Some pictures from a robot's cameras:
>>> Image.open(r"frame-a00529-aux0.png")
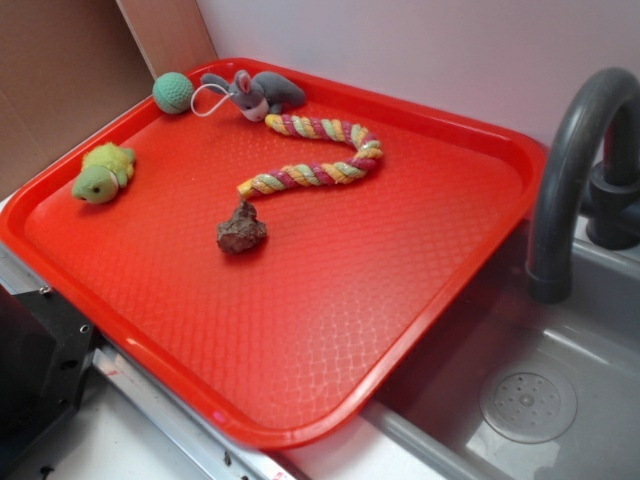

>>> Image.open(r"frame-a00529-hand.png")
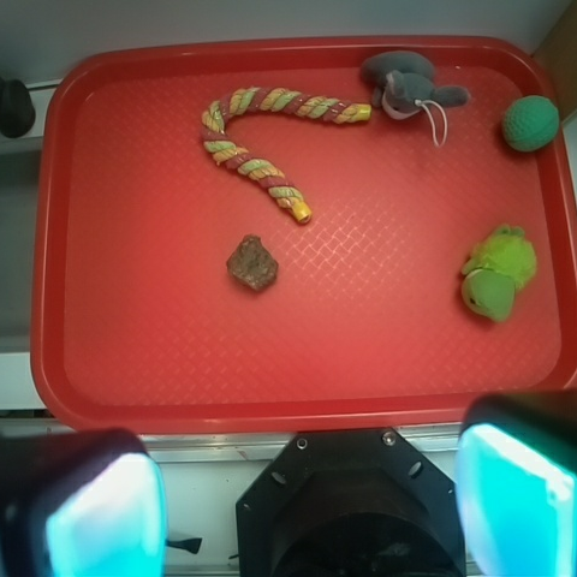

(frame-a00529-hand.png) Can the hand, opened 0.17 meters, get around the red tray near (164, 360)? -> no
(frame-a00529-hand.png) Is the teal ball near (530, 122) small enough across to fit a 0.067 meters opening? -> yes
